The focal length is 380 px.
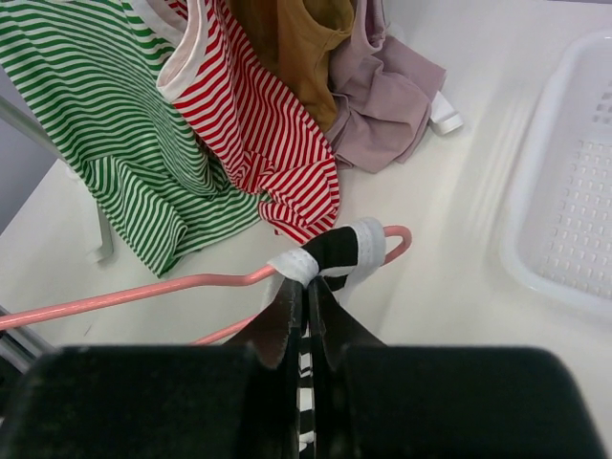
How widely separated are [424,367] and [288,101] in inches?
18.36

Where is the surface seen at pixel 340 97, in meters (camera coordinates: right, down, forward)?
(0.042, -0.184, 0.504)

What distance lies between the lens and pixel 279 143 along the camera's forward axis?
0.459m

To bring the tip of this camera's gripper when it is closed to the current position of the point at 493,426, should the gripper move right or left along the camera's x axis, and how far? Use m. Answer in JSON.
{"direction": "right", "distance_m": 0.016}

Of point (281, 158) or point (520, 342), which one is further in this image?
point (281, 158)

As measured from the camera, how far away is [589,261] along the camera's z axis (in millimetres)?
361

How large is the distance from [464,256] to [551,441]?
0.401 metres

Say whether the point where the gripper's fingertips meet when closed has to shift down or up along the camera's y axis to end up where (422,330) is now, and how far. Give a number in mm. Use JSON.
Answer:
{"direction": "down", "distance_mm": 80}

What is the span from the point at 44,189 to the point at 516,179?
712 mm

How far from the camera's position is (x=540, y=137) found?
324 millimetres

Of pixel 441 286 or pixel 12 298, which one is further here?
pixel 12 298

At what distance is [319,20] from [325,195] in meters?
0.176

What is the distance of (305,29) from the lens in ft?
1.170

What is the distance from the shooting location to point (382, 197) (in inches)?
17.93

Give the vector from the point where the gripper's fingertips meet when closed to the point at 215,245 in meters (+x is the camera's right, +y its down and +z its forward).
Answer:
(-0.122, -0.004, 0.345)

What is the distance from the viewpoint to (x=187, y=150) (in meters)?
0.402

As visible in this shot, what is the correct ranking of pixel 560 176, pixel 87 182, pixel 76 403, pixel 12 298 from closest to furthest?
1. pixel 76 403
2. pixel 560 176
3. pixel 87 182
4. pixel 12 298

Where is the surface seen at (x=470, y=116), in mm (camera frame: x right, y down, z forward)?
(202, -147, 466)

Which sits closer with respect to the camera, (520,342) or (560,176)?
(520,342)

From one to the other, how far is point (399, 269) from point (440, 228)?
6.6cm

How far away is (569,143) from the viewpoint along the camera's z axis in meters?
0.398

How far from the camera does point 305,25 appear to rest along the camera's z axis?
353 millimetres

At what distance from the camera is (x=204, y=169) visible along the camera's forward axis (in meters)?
0.435

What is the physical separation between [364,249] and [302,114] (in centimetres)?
35.3

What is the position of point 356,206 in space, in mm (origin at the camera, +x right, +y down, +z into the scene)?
(57, -34, 461)

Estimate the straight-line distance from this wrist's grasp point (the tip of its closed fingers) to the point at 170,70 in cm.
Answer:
24.3

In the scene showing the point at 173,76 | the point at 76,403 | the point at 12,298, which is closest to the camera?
the point at 76,403
